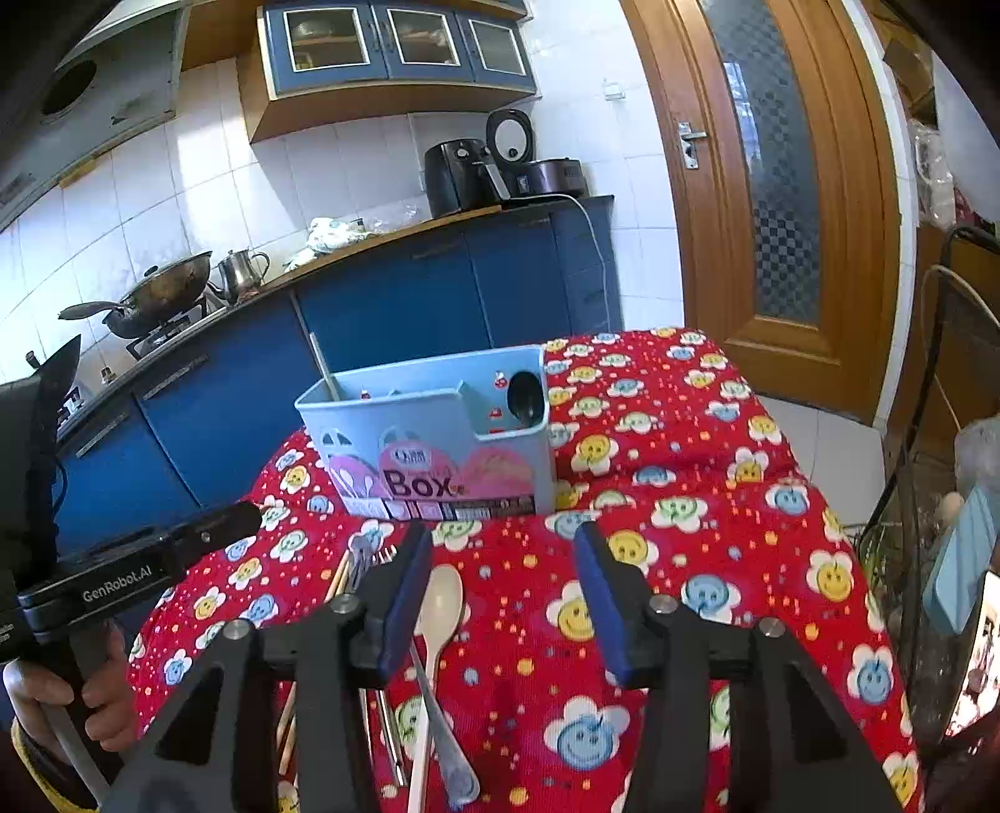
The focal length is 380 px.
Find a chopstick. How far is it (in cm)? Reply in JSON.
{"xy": [338, 583], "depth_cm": 25.2}
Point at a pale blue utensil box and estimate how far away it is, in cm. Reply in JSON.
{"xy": [422, 438], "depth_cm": 25.3}
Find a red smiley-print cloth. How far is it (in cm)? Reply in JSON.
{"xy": [668, 453], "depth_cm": 29.7}
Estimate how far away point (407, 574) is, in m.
0.09
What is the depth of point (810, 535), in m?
0.19
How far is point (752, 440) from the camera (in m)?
0.28
